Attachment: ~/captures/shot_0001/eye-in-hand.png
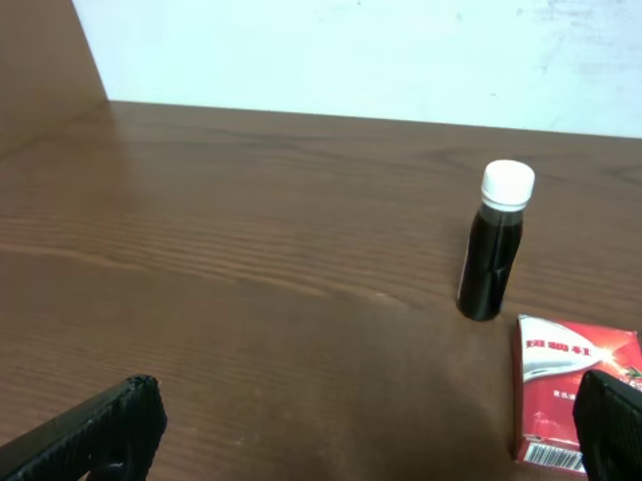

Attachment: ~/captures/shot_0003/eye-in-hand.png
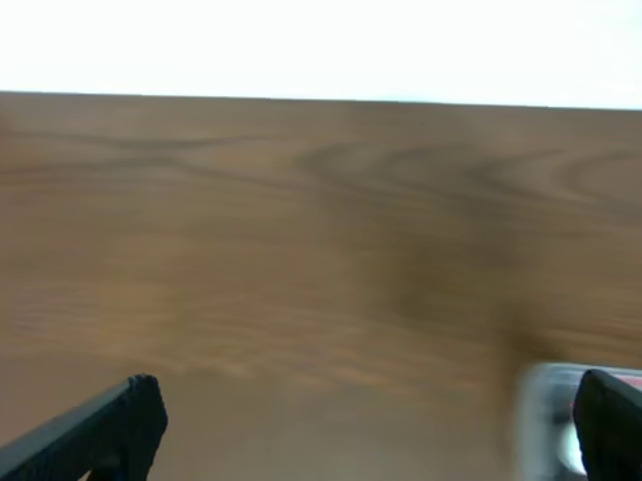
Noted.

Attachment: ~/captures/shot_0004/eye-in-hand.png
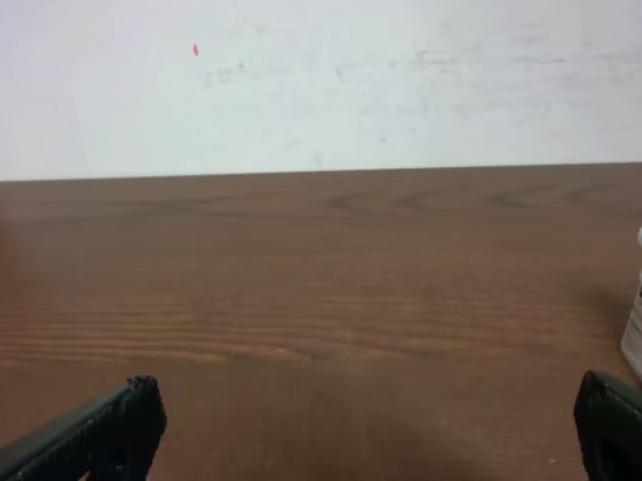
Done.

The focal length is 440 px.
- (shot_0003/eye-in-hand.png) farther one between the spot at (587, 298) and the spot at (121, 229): the spot at (121, 229)
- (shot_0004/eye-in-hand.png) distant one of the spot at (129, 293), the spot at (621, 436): the spot at (129, 293)
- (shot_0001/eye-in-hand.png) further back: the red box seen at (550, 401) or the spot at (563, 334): the spot at (563, 334)
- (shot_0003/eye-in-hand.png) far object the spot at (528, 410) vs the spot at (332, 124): the spot at (332, 124)
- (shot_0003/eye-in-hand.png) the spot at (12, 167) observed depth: 603 millimeters
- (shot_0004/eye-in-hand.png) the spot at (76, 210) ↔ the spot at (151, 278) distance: 214 millimeters
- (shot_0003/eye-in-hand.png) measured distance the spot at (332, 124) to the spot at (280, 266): 198 millimeters
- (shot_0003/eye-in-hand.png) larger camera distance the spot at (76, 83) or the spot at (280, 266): the spot at (76, 83)
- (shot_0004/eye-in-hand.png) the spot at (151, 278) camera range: 431 millimeters
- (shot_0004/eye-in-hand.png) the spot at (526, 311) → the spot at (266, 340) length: 213 millimeters
